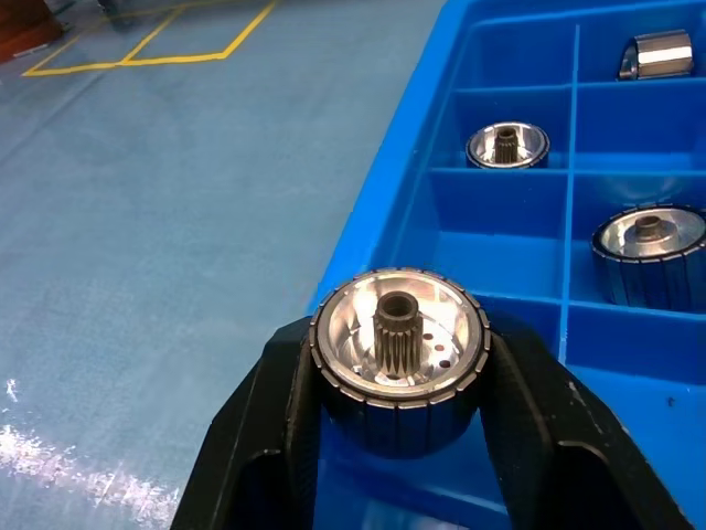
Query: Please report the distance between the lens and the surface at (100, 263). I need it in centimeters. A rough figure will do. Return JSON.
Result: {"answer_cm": 29}
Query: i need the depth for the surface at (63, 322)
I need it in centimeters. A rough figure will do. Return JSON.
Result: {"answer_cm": 26}
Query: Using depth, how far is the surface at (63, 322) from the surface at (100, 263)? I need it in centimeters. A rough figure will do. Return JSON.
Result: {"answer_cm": 5}
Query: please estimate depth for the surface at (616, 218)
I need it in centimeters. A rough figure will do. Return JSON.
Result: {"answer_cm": 17}
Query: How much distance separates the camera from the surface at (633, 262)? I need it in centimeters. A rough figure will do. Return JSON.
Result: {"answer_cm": 16}
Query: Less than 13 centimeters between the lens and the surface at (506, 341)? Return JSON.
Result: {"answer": true}
